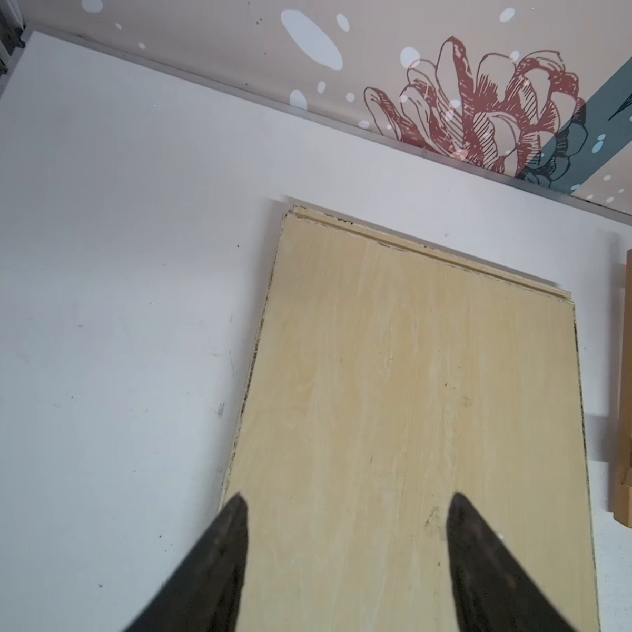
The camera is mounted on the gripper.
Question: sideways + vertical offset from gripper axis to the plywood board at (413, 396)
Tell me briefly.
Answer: It's 2.1 inches right and 3.8 inches down.

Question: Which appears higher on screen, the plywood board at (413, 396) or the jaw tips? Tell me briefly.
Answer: The plywood board at (413, 396) is higher in the picture.

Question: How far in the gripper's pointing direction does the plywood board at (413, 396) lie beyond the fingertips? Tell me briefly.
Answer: Something like 6.3 inches.

